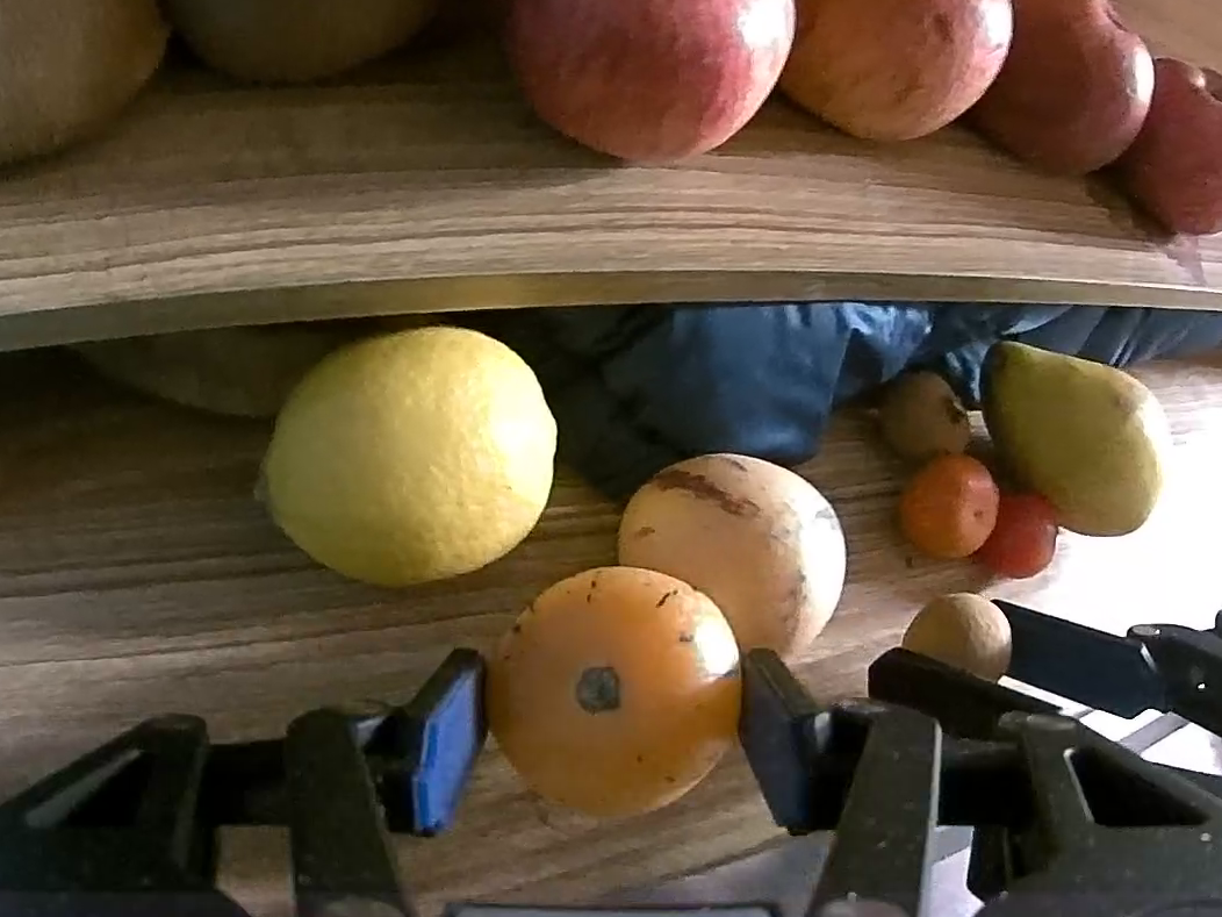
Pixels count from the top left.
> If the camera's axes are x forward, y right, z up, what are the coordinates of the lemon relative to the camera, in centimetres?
16.2, -3.9, -0.2
